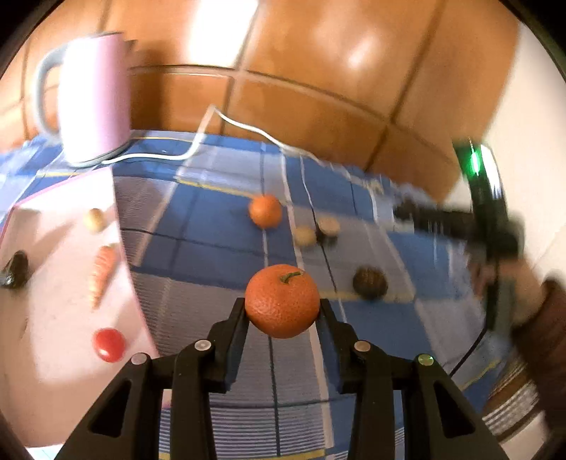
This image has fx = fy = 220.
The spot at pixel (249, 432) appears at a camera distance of 11 cm.
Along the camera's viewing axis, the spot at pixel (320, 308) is 10 cm out.
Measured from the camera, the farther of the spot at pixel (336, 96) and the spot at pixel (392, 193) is the spot at pixel (392, 193).
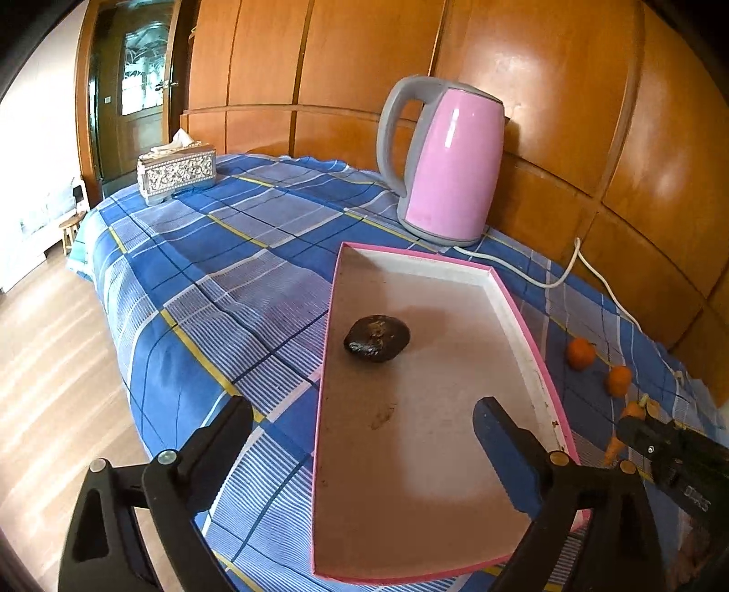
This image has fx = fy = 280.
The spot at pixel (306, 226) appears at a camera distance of 39 cm.
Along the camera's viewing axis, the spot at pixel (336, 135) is 60 cm out.
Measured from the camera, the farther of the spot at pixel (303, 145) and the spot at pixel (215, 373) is the spot at pixel (303, 145).
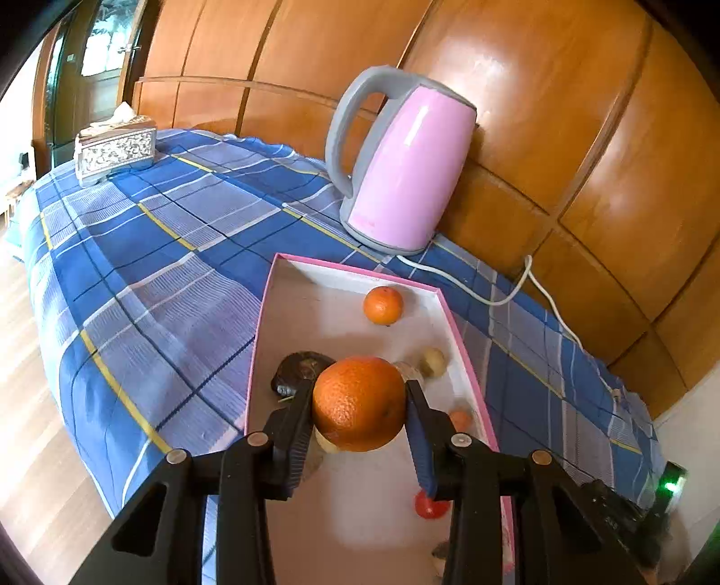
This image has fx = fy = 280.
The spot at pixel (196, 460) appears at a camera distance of 7 cm.
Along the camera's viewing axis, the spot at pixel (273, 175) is 45 cm out.
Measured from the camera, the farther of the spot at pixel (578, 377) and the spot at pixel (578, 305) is the spot at pixel (578, 305).
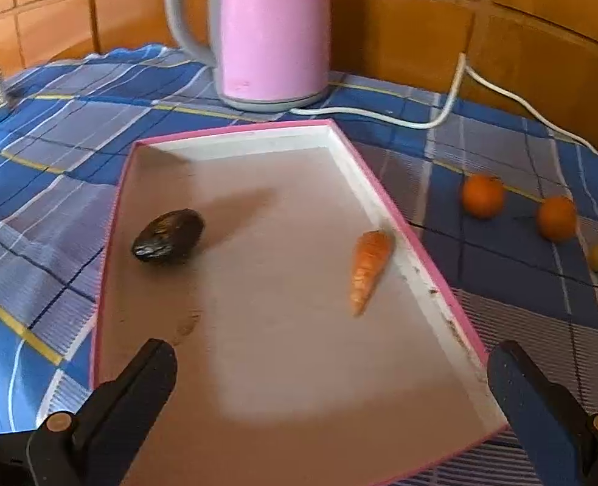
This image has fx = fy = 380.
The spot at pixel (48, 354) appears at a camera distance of 18 cm.
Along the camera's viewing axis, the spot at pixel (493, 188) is 28 cm out.
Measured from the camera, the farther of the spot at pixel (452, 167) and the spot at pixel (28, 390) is the spot at pixel (452, 167).
